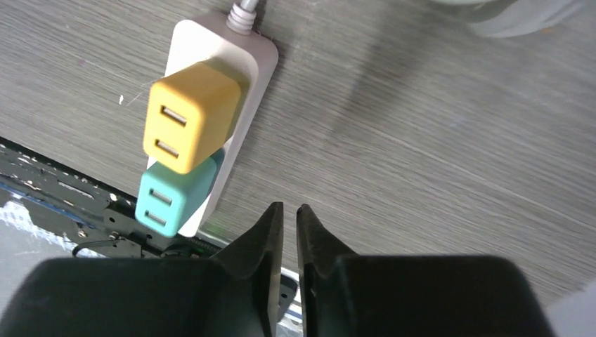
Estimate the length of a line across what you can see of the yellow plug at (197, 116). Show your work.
Real span ~ 4.1 cm
Edges: (149, 97), (232, 130)
Span in the image = sqrt((232 - 149)**2 + (130 - 97)**2) = 89 px
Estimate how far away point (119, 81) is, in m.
0.212
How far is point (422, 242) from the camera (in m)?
0.223
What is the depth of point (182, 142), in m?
0.128
